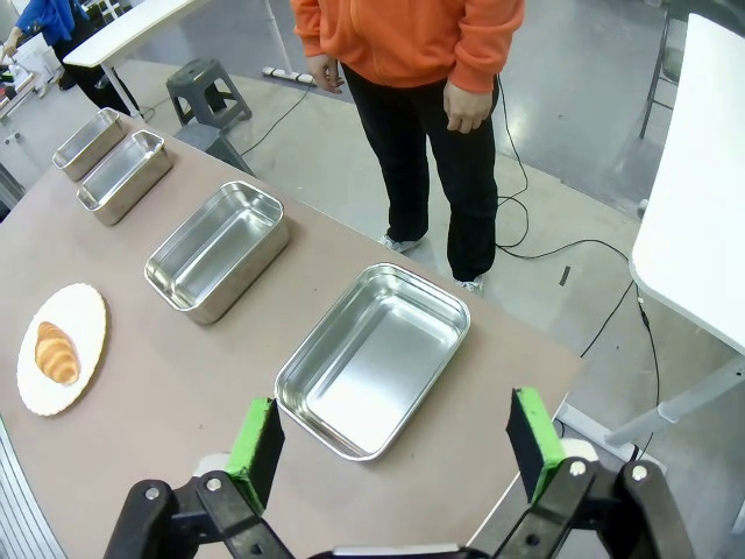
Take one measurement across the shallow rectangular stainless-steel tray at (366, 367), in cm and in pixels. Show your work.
Real span ≈ 12.9 cm
Edges: (323, 318), (424, 396)
Span in the image = √((424 - 323)² + (396 - 318)²) = 128 px
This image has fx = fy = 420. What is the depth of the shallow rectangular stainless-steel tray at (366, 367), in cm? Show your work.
Distance from the camera = focal length × real span / span in the image = 420 × 12.9 / 128 = 42.3 cm
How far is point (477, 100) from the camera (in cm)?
69.2
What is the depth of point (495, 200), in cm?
112.9
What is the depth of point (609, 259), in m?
1.376
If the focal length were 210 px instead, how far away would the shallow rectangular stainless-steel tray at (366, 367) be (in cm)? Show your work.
Distance from the camera = focal length × real span / span in the image = 210 × 12.9 / 128 = 21.2 cm
